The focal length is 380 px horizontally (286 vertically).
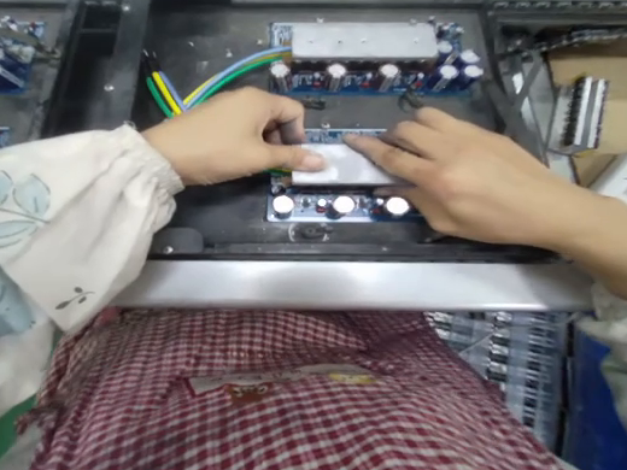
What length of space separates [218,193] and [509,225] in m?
0.18

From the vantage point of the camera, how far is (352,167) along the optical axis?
0.24 meters

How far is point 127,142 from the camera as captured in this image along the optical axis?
17.3 centimetres

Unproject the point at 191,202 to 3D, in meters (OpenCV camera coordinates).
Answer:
(-0.089, -0.031, 0.267)

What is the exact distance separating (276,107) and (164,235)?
121mm

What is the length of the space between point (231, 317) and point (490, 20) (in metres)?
0.39

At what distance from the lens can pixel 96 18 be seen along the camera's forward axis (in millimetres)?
288

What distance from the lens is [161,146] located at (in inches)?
7.02

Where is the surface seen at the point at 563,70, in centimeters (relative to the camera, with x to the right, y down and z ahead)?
(28.8, -24.9, 41.7)

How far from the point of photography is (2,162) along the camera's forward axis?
0.17m

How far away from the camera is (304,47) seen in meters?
0.25

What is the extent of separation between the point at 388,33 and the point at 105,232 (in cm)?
26.6

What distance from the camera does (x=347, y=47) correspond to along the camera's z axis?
252 millimetres

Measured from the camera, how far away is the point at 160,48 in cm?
27.1

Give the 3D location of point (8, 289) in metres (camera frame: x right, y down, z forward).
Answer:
(-0.139, 0.032, 0.171)

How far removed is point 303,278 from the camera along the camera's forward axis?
33.8 centimetres
